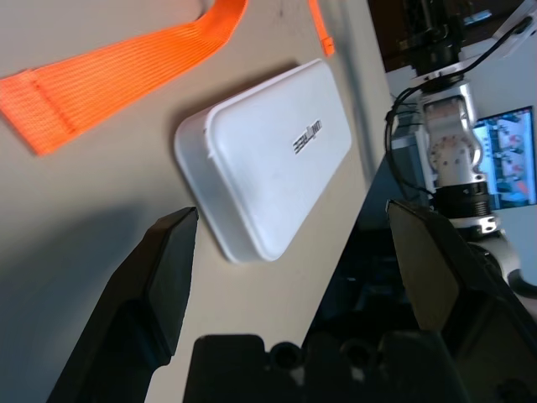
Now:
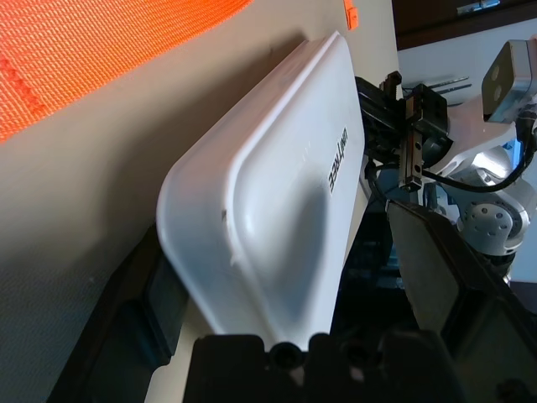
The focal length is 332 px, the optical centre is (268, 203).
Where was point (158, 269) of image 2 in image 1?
on the gripper
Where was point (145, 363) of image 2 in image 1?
on the gripper
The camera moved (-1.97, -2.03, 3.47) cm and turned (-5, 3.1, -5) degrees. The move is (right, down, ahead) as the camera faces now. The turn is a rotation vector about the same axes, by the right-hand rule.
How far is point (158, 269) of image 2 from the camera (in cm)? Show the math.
In image 1: it moves with the camera, so can't triangulate
Estimated depth ≈ 8.6 cm
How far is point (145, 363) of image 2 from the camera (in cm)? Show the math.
In image 1: it moves with the camera, so can't triangulate
Estimated depth ≈ 8.3 cm
